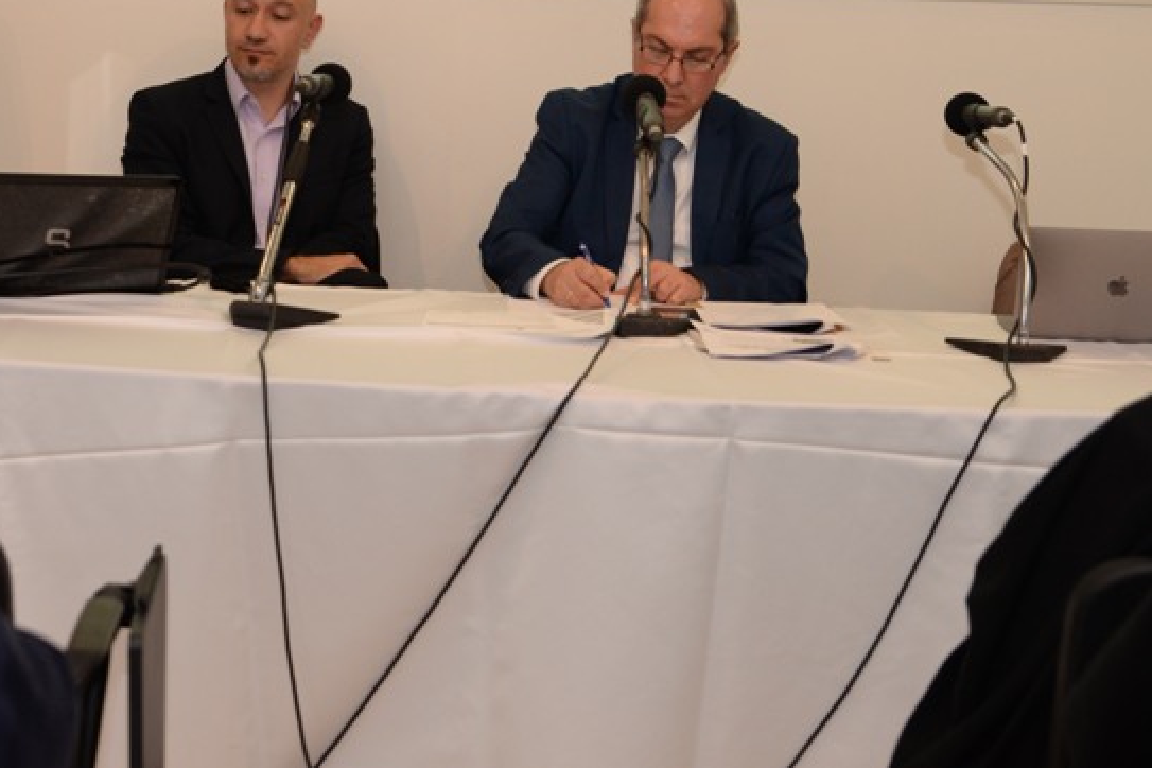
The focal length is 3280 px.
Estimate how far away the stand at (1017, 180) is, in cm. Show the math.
Edges: (1023, 139), (1005, 365)
Actual span across the view ≈ 35.2 cm
Span in the image = √((1023 - 1005)² + (365 - 139)²) = 227 px
Distance from the camera = focal length × actual span / span in the image = 3280 × 35.2 / 227 = 508.6 cm
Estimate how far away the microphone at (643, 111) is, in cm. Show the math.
Edges: (645, 74), (645, 147)
Actual span across the view ≈ 11.5 cm
Span in the image = 147 - 74 = 73 px
Distance from the camera = focal length × actual span / span in the image = 3280 × 11.5 / 73 = 516.7 cm
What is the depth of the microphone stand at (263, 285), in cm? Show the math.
Edges: (317, 98), (243, 329)
Actual span across the view ≈ 38.0 cm
Span in the image = √((317 - 243)² + (329 - 98)²) = 243 px
Distance from the camera = focal length × actual span / span in the image = 3280 × 38.0 / 243 = 512.9 cm
